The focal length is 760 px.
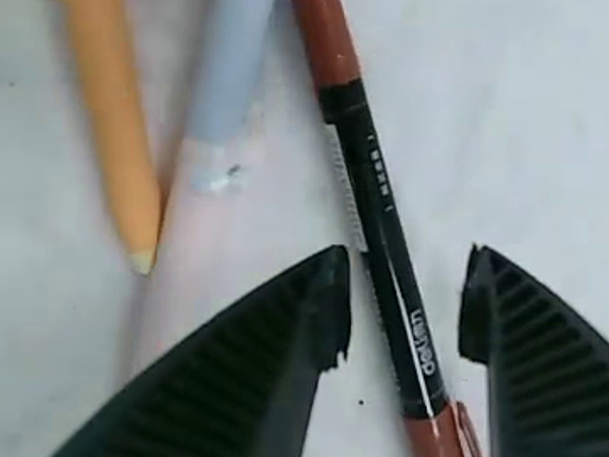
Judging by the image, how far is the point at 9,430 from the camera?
7.22 inches

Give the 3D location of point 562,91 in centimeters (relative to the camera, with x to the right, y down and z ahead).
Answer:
(5.7, -3.0, 16.2)

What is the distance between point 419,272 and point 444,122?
0.116 feet

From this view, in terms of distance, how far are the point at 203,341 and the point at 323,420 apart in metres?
0.08

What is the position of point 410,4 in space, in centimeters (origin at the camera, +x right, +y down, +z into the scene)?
(2.2, -4.8, 15.7)

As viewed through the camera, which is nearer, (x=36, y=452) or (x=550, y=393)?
(x=550, y=393)

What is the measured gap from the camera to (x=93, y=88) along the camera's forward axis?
0.15 metres

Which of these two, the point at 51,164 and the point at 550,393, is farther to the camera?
the point at 51,164

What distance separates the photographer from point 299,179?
0.550ft

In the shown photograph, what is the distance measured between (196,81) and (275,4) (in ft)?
0.07

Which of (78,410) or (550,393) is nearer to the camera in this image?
(550,393)

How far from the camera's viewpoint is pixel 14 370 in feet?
0.59

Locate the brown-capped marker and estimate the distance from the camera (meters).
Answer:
(339,113), 0.155 meters

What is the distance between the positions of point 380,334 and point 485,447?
3.9 cm

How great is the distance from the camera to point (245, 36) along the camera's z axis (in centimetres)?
14.9

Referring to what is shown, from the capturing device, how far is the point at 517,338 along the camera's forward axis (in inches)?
4.28

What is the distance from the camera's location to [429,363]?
17.2 cm

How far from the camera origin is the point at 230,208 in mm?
167
